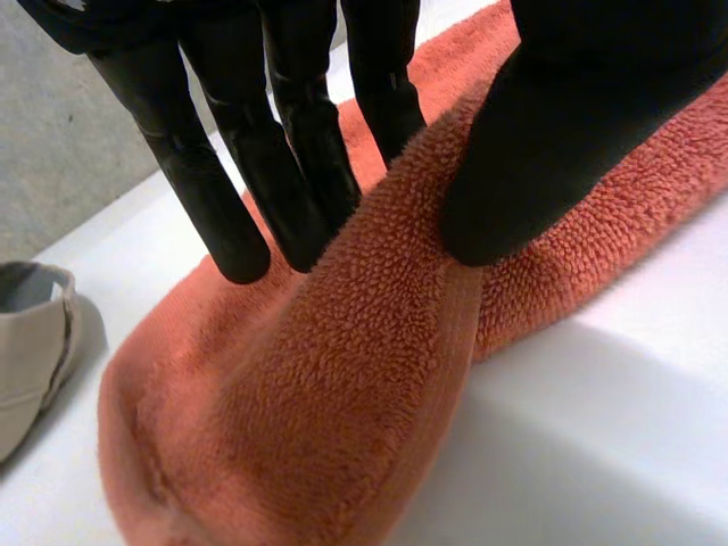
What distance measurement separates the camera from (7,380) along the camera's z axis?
0.569ft

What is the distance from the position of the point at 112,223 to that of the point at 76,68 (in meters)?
0.199

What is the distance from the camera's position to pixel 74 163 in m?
0.526

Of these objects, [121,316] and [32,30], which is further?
[32,30]

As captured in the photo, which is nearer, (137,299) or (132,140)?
(137,299)

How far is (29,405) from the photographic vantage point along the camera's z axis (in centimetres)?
18.2

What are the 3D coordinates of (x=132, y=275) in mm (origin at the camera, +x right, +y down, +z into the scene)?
(-152, -1, 291)

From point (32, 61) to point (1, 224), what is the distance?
0.600 feet

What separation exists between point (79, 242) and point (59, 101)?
0.172m

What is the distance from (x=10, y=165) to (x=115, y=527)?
1.702ft

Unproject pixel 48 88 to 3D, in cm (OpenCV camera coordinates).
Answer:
(-35.4, -21.1, 49.5)

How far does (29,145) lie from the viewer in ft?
1.633

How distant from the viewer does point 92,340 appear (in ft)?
0.787

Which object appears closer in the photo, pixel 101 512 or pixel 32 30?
pixel 101 512

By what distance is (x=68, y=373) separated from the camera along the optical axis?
219mm

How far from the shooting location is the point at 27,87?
1.593 ft

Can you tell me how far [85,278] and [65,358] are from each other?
15.0 centimetres

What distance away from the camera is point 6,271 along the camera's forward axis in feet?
0.946

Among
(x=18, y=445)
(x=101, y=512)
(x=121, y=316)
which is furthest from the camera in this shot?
(x=121, y=316)

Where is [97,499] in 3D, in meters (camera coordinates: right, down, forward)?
(-0.090, 0.075, 0.149)

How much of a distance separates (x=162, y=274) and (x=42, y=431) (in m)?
0.108

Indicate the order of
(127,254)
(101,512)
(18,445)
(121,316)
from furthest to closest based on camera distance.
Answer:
(127,254) > (121,316) > (18,445) > (101,512)

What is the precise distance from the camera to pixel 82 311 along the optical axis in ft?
0.911
